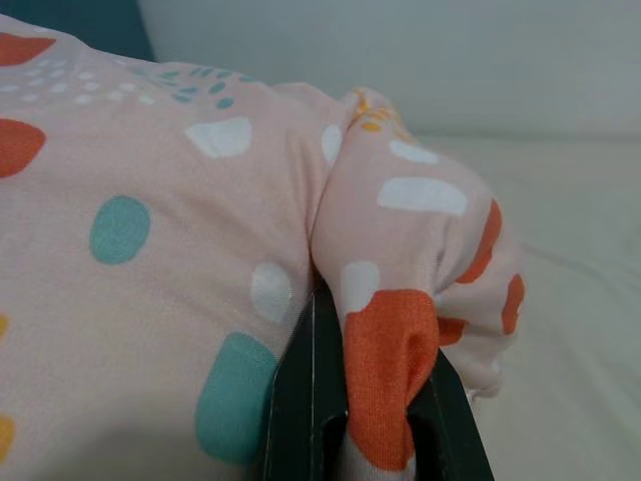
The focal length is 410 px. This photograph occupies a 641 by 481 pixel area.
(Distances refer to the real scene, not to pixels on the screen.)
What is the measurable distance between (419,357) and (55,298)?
66mm

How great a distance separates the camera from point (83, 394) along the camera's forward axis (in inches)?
2.64

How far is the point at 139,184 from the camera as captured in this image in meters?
0.088

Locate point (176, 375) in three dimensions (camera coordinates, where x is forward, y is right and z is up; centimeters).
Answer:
(7.3, -2.6, -2.5)

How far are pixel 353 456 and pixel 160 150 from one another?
0.077m

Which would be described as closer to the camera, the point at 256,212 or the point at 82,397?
the point at 82,397

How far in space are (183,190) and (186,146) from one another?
0.015 meters

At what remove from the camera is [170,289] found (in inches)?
3.16

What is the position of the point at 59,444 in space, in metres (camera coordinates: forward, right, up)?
(0.064, -0.041, -0.033)

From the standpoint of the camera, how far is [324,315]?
83 mm

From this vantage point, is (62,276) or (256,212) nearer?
(62,276)

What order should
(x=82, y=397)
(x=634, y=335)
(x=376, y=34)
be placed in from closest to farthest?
1. (x=82, y=397)
2. (x=634, y=335)
3. (x=376, y=34)

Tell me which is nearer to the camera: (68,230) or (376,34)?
(68,230)

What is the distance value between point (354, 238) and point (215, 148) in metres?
0.044

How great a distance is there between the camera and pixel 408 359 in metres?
0.067

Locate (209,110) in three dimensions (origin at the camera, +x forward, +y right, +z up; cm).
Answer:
(12.0, -3.2, 3.7)

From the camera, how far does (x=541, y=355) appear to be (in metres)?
0.448

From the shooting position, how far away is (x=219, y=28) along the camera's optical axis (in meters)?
0.867

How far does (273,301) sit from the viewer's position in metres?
0.089

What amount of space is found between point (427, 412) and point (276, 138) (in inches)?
3.17

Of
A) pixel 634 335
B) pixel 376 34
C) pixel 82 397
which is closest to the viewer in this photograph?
pixel 82 397

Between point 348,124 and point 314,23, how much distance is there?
0.810 metres

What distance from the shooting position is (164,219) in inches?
3.42
